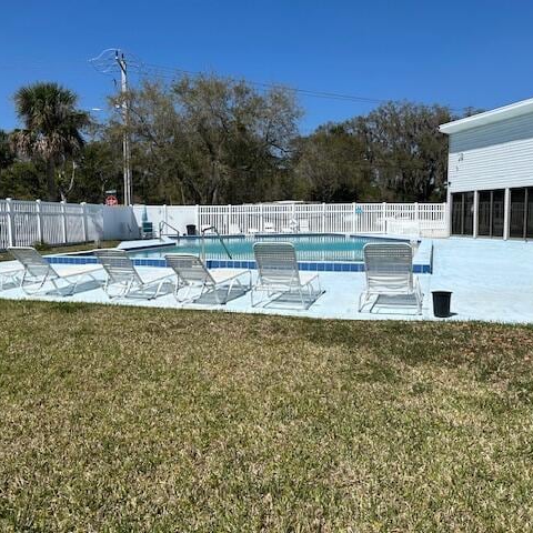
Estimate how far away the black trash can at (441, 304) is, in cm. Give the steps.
Edge pixels: (441, 290), (441, 318)
Physical size: about 31.5 cm
Size in pixels = 318 - 290 = 28 px
Focal length: about 520 px
Distance = focal length * physical size / size in pixels = 520 * 31.5 / 28 = 585.0 cm
